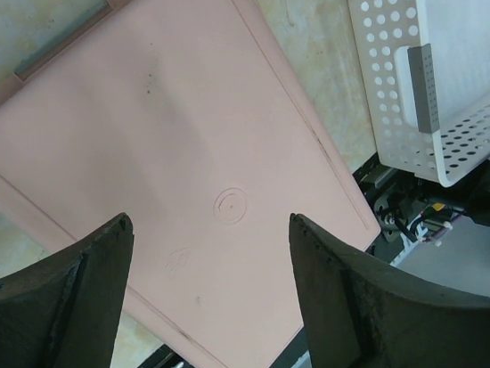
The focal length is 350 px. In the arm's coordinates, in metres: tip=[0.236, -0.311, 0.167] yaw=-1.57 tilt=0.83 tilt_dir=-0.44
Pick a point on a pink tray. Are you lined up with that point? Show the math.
Pink tray: at (174, 119)
Going straight down, the gripper lands at: (166, 196)
Gap right in the picture ~ 0.006 m
Gap up in the picture ~ 0.046 m
Picture right, in the arm's axes = (cos(yaw), sin(yaw)) = (cos(-1.57), sin(-1.57)) = (0.001, -1.000)
Picture up, in the arm's axes = (-sin(yaw), cos(yaw)) = (1.000, 0.001)
Move = gap right * picture right + gap up * picture up = 0.006 * (0.001, -1.000) + 0.046 * (1.000, 0.001) = (0.046, -0.006) m
New position = tip + move = (0.236, -0.311) + (0.046, -0.006) = (0.282, -0.317) m
Distance to move = sqrt(0.046**2 + (-0.006)**2) = 0.046 m
Lined up (within 0.02 m)? 0.046 >= 0.02, so no
